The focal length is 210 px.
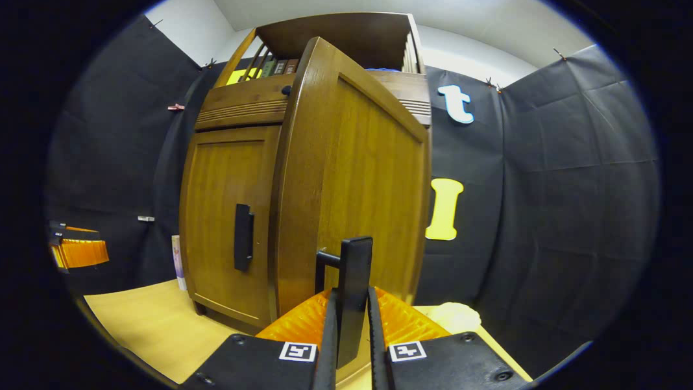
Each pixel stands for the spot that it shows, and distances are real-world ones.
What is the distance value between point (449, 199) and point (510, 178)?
40.3cm

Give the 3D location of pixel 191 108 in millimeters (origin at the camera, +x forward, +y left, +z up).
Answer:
(888, 943, 589)

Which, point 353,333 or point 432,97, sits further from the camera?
point 432,97

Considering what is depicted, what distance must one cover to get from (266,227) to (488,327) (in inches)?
50.32

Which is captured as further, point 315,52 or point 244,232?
point 244,232

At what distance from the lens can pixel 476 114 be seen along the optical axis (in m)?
0.975

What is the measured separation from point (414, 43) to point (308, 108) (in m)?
0.554

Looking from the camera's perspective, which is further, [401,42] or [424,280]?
[424,280]

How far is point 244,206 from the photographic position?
355 mm

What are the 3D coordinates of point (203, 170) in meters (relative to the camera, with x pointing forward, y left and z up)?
(0.404, 0.339, 0.066)

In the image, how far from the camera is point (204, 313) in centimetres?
44.4

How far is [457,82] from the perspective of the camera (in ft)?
3.345

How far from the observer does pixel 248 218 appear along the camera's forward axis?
14.14 inches

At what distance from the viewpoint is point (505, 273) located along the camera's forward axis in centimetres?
78.1

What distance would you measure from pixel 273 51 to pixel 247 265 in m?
1.004

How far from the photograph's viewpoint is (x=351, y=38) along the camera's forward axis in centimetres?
63.4

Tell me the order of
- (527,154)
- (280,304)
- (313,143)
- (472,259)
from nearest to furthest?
(280,304)
(313,143)
(527,154)
(472,259)

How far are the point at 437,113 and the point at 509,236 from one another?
85.3cm

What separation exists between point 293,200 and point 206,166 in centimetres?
39.9

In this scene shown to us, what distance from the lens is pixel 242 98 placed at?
0.412m

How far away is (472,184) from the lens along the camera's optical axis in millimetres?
953

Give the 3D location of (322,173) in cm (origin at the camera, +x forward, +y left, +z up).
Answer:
(16.6, 2.0, 2.0)

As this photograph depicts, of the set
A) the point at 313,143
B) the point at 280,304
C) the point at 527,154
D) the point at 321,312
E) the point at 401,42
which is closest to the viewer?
the point at 321,312
